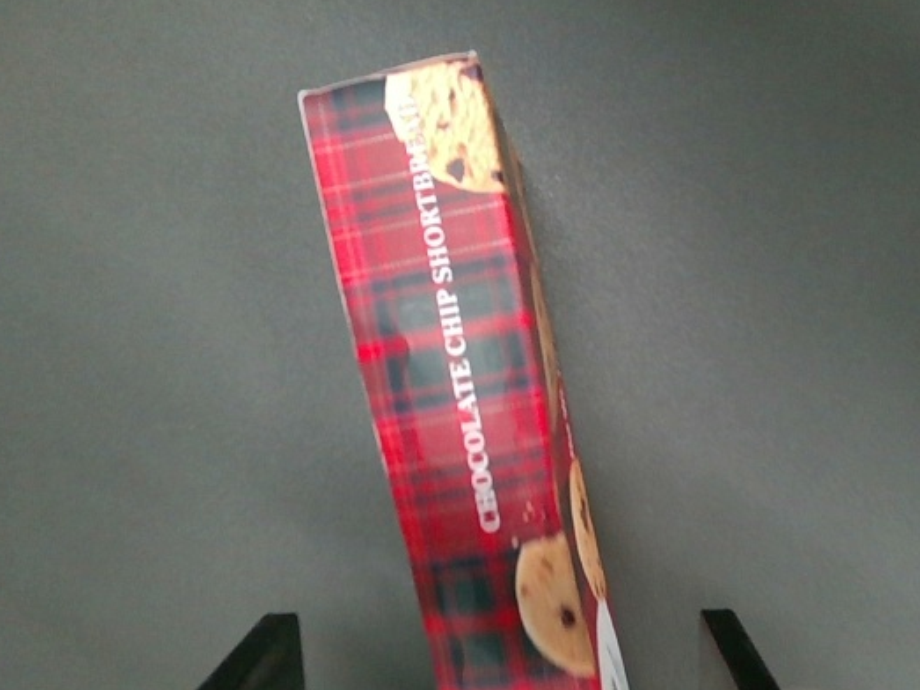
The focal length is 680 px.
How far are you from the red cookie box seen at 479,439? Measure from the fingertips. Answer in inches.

1.9

